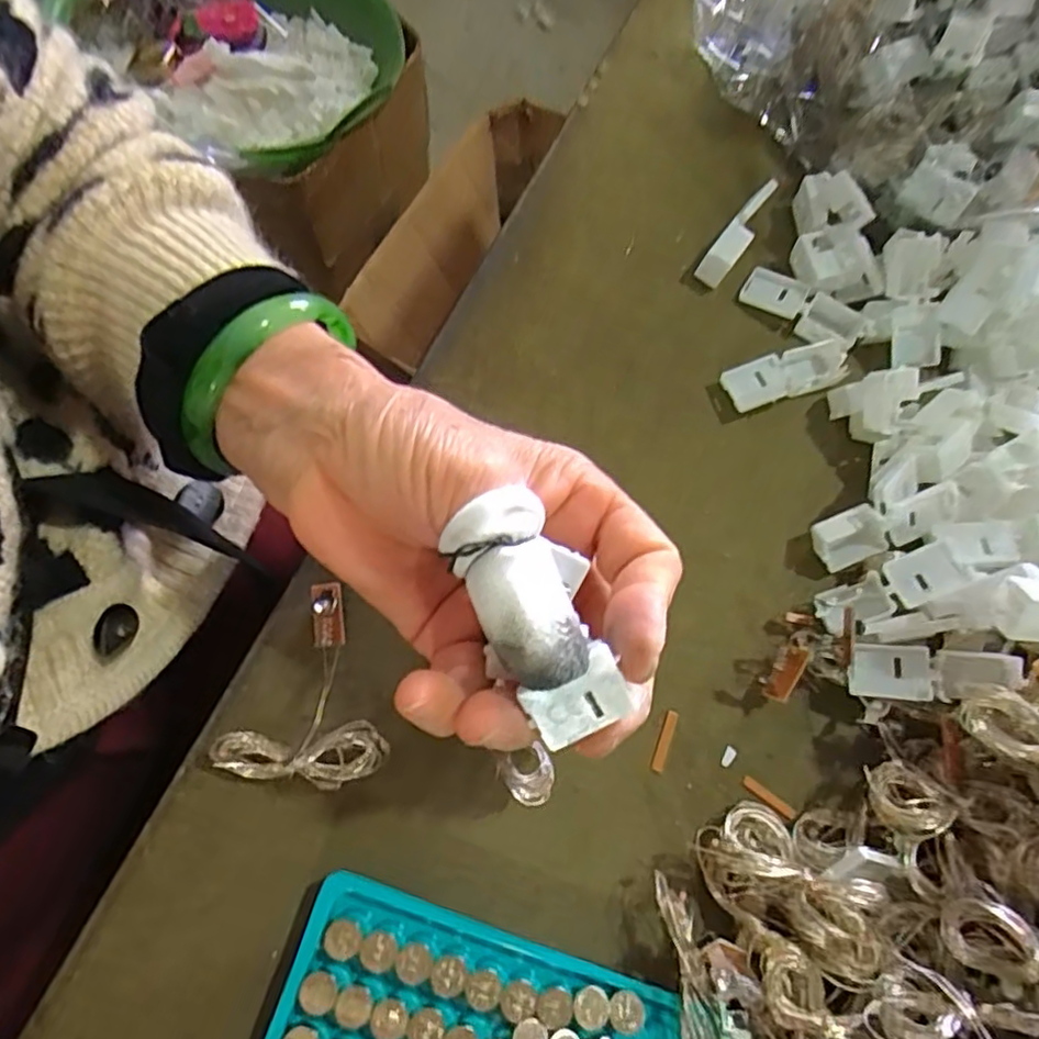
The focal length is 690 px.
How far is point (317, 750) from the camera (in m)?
0.228
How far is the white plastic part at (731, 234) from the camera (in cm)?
32.1
